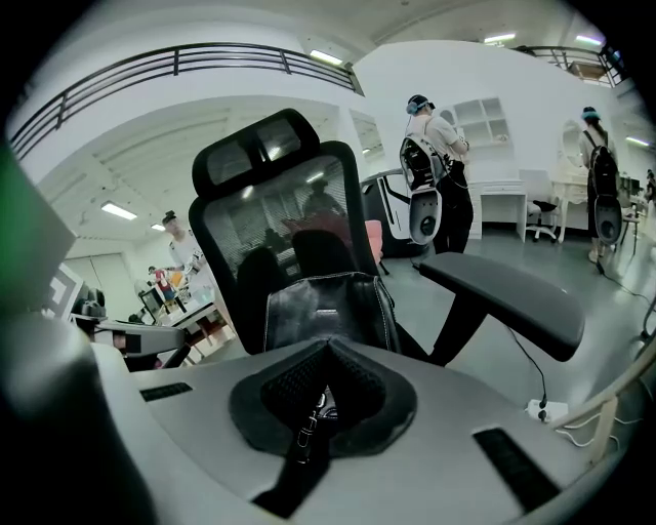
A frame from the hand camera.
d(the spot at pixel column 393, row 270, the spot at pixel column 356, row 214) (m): 1.33
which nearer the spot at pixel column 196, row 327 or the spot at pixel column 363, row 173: spot at pixel column 196, row 327
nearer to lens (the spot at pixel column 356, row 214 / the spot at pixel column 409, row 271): spot at pixel column 356, row 214
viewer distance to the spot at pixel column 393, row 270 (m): 1.55
